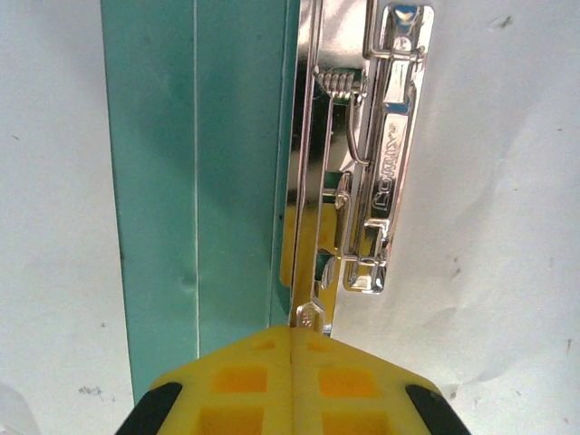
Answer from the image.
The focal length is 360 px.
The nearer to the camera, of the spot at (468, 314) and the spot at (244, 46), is the spot at (244, 46).
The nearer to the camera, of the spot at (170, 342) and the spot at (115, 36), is the spot at (115, 36).
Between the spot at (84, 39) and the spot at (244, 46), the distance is 0.035 m.
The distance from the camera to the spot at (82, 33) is 0.076 m.
